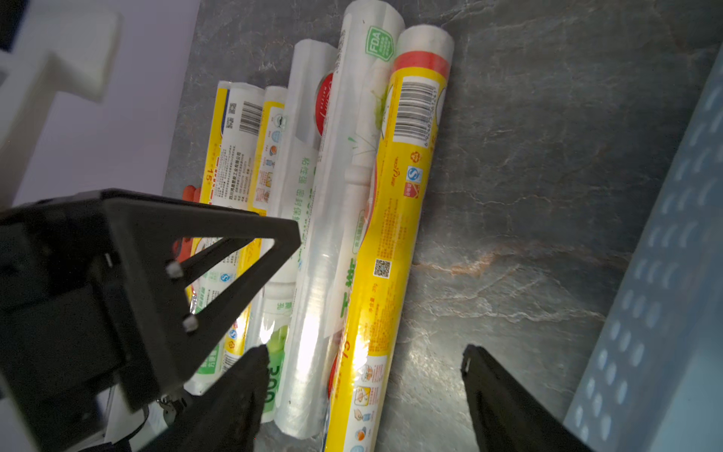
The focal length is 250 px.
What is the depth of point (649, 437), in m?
0.074
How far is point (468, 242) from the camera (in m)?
0.174
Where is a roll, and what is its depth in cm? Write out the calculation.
Position in the image: (418, 83)
Opposite edges: (364, 235), (413, 245)
Apparent size = sqrt((413 - 364)^2 + (245 - 235)^2) = 50 px
True size: about 3.4 cm
Distance from the camera = focal length * true size / apparent size = 250 * 3.4 / 50 = 17.0 cm
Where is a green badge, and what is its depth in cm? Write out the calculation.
Position in the image: (380, 43)
Opposite edges: (367, 38), (393, 49)
Apparent size = sqrt((393 - 367)^2 + (49 - 38)^2) = 28 px
True size: about 2.0 cm
Distance from the camera = focal length * true size / apparent size = 250 * 2.0 / 28 = 17.9 cm
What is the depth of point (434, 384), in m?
0.180
